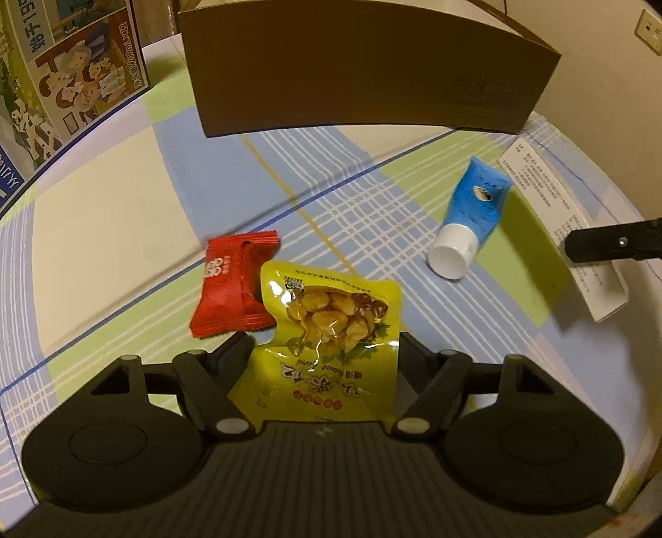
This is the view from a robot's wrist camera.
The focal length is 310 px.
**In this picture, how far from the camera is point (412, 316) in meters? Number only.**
0.177

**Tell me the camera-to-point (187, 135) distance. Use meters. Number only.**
0.243

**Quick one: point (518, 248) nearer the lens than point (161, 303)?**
no

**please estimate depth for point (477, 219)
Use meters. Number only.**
0.192

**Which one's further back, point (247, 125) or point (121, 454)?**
point (247, 125)

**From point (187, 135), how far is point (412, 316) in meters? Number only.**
0.238

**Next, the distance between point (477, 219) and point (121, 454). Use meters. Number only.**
0.219

